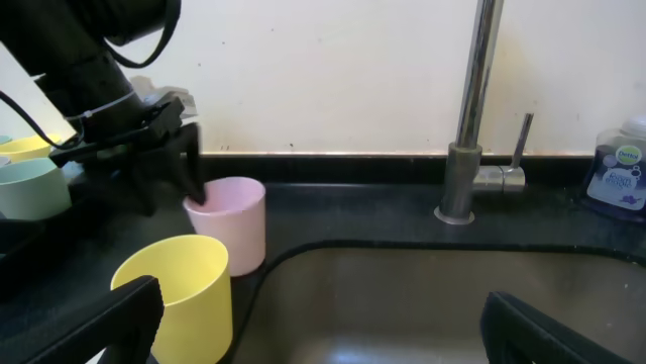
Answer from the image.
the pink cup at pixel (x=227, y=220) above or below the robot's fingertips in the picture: above
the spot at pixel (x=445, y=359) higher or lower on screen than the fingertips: lower
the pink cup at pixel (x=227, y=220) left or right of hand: left
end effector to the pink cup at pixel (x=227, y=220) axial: 0.176 meters
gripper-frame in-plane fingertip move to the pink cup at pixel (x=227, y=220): 0.088 meters to the left, 0.093 meters down
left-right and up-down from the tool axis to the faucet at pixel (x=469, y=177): 0.167 meters to the right, 0.097 meters down
